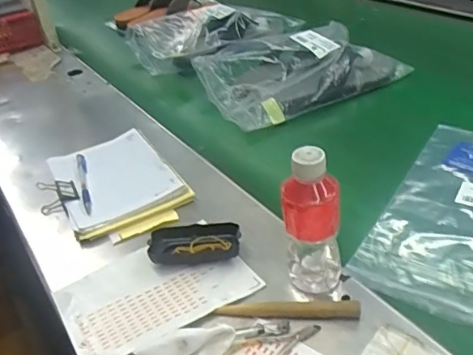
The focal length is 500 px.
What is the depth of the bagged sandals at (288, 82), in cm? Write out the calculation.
Edge pixels: (226, 119), (394, 59)
Physical size across the view ≈ 35.1 cm
Apparent size = sqrt((394 - 226)^2 + (119 - 59)^2) = 178 px
Distance = focal length * physical size / apparent size = 500 * 35.1 / 178 = 98.6 cm
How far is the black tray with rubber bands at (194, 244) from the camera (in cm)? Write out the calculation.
Edge pixels: (148, 247), (239, 243)
Physical size across the view ≈ 11.4 cm
Apparent size = sqrt((239 - 148)^2 + (247 - 243)^2) = 91 px
Distance = focal length * physical size / apparent size = 500 * 11.4 / 91 = 62.6 cm
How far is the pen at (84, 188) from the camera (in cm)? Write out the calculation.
Edge pixels: (80, 153), (88, 215)
Physical size across the view ≈ 9.3 cm
Apparent size = sqrt((88 - 80)^2 + (215 - 153)^2) = 63 px
Distance = focal length * physical size / apparent size = 500 * 9.3 / 63 = 73.8 cm
